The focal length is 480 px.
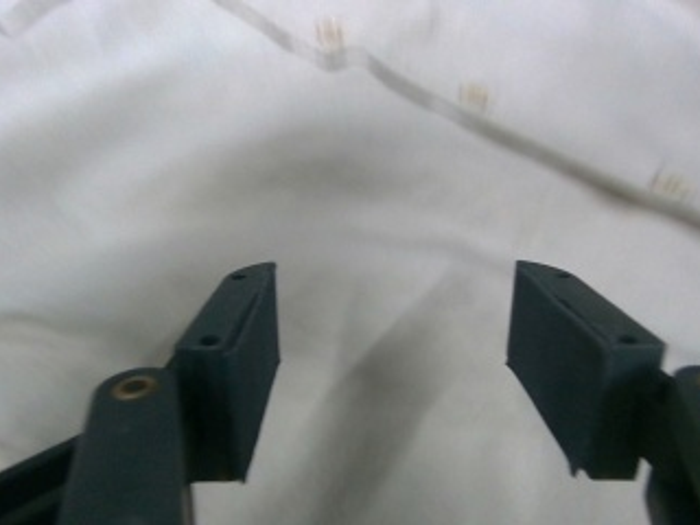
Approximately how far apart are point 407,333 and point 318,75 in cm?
12.8

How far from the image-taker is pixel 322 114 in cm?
19.9

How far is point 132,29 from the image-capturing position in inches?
9.02

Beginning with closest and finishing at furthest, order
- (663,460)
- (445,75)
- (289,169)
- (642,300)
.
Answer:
(663,460)
(642,300)
(289,169)
(445,75)

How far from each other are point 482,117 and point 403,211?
0.062 metres

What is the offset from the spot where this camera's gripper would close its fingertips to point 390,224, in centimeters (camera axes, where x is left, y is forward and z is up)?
(-0.4, 5.6, 2.1)

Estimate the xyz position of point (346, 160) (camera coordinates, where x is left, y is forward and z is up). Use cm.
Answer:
(0.1, 18.5, 4.0)

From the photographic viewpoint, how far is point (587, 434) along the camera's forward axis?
0.242 ft

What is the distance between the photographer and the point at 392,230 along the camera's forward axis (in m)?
0.168

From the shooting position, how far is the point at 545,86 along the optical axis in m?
0.209

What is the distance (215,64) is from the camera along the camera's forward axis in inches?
8.49

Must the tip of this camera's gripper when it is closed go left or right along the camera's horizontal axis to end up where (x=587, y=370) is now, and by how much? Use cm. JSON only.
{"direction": "right", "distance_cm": 2.7}

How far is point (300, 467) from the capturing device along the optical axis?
0.127 meters

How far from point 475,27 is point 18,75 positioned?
0.213 m

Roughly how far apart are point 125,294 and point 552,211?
15.1cm

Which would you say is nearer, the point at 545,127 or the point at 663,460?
the point at 663,460

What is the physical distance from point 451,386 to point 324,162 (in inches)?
3.78

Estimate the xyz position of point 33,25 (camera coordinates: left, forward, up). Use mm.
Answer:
(153, 230, 115)

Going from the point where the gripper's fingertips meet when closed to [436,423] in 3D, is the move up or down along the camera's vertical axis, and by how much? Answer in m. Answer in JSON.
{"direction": "down", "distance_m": 0.038}

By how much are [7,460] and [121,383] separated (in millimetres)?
92

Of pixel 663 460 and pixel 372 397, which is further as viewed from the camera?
pixel 372 397

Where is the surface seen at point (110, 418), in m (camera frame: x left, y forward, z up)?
(0.030, 0.060, -0.020)

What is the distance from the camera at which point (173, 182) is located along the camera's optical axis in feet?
0.585

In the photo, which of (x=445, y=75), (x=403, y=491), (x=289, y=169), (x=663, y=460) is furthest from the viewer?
(x=445, y=75)

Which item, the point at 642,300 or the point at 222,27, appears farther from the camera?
the point at 222,27

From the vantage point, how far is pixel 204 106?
0.201 m

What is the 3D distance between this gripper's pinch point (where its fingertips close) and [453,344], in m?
0.043
